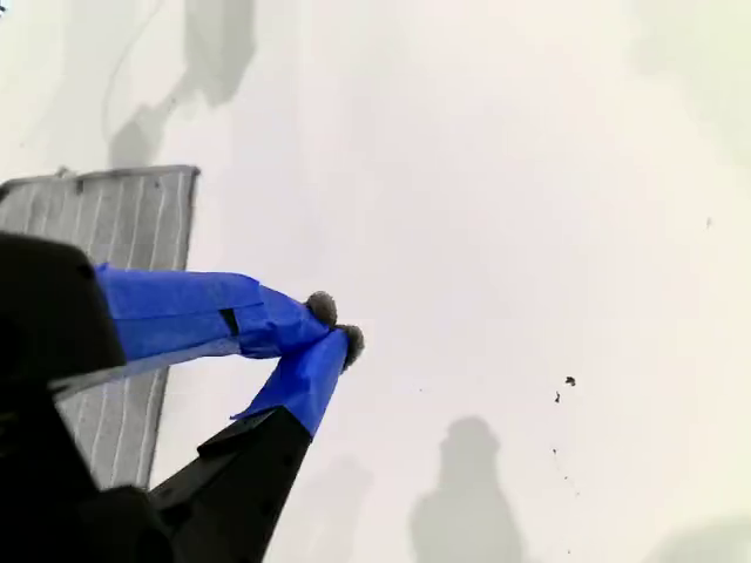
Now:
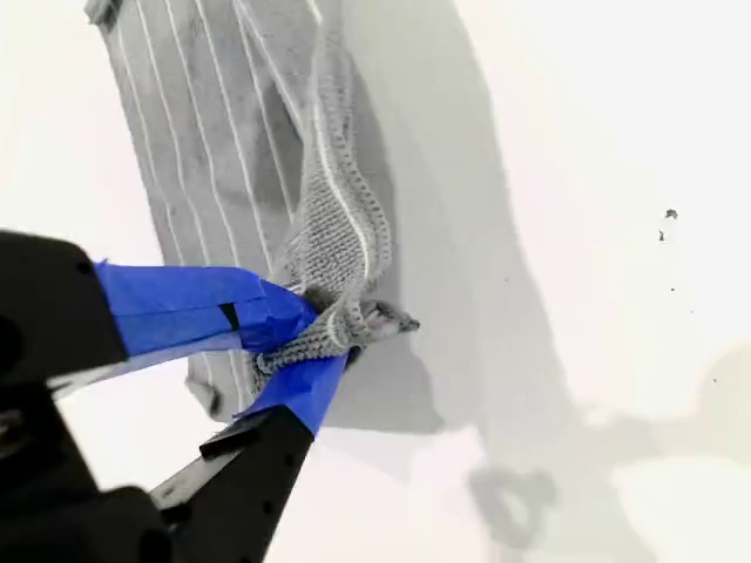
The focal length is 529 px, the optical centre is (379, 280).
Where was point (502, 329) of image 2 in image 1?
[406, 452]
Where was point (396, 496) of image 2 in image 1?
out of view
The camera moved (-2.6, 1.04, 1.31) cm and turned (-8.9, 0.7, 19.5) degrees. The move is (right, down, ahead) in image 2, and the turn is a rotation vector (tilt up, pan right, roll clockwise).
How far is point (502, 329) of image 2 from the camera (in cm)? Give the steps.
Match in image 1: (406, 452)
Lens distortion: small
Without the rotation = (406, 452) rotated by (8.9, -0.7, -19.5) degrees = (439, 349)
Shift in x = 439 − 502 = -63 px
Pixels from centre = 439 − 379 = 60 px
Depth = (focal length × move right − pixels from centre × move ahead) ÷ shift = (529 × (-2.6) − 60 × 1.31) ÷ (-63) = (-1375.4 − 78.6) ÷ (-63) = -1454 ÷ (-63) = 23.1 cm
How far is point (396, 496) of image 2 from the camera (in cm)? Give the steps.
Match in image 1: out of view, so can't triangulate
Depth by eye ≈ 25.7 cm
